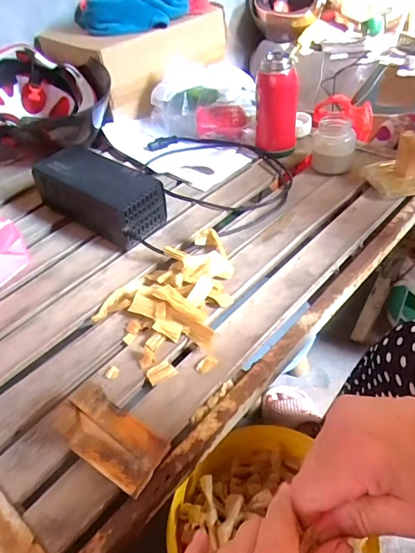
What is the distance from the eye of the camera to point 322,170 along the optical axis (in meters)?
0.81

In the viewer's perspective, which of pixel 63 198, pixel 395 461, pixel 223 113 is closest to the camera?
pixel 395 461

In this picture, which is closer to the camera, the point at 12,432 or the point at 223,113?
the point at 12,432

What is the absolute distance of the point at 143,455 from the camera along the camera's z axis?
1.467 feet

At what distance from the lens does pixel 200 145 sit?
90.2cm

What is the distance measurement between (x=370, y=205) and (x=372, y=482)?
59.6 centimetres

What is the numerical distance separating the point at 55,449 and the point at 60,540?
0.293 ft

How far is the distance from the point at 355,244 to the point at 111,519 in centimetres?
51.0

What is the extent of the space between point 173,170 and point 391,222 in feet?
1.40

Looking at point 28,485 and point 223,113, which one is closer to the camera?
point 28,485

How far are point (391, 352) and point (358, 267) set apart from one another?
21.1 centimetres

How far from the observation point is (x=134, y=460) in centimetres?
44.5

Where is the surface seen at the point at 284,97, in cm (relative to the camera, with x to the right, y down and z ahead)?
(14.4, -33.5, 80.2)

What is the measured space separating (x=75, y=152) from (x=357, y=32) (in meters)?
1.04

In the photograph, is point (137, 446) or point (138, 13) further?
point (138, 13)

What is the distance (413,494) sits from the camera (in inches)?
8.70

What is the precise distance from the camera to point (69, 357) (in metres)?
0.57

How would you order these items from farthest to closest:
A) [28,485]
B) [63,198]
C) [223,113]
[223,113]
[63,198]
[28,485]

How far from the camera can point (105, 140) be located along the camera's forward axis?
89.9 centimetres

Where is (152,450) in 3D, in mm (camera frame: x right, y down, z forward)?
(-58, 182, 450)

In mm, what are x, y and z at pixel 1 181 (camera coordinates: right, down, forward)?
(-413, -190, 859)

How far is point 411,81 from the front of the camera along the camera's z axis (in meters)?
1.08

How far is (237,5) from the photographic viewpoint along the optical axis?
1234mm
